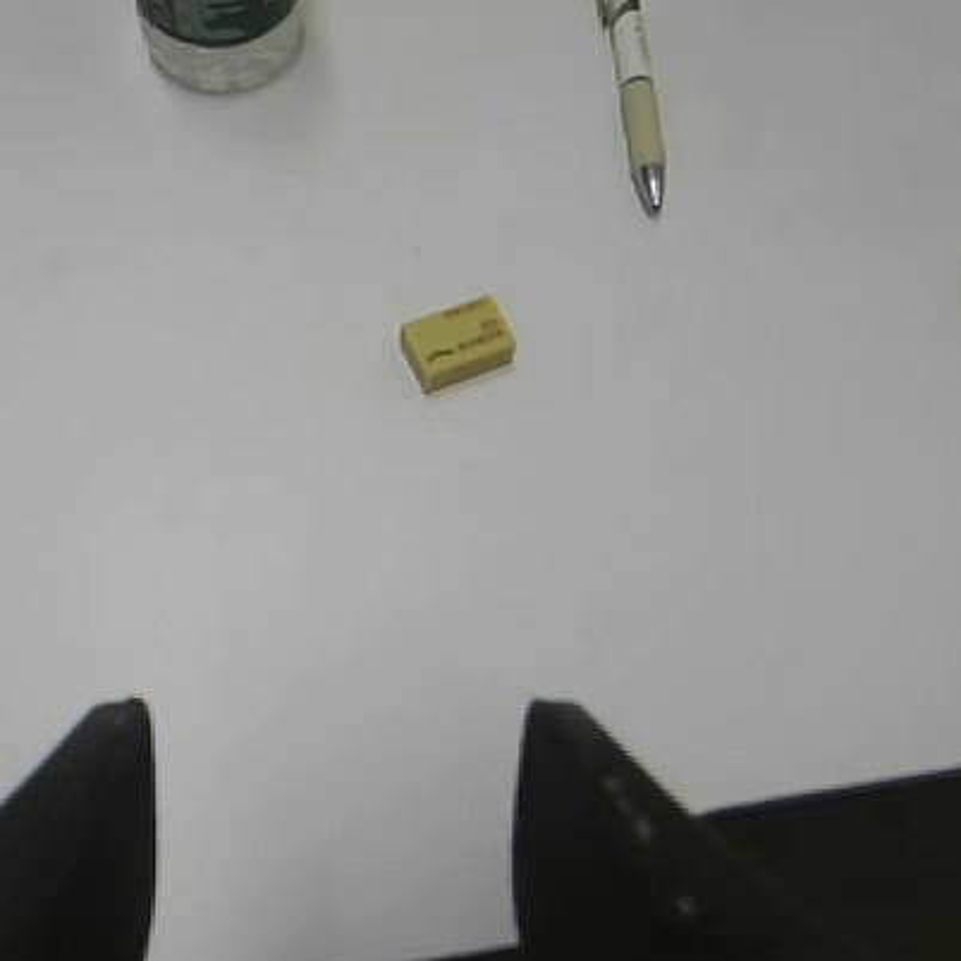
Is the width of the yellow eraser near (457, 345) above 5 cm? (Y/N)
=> N
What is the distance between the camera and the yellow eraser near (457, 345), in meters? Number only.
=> 0.371
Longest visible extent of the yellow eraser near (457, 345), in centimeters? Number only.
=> 3.4
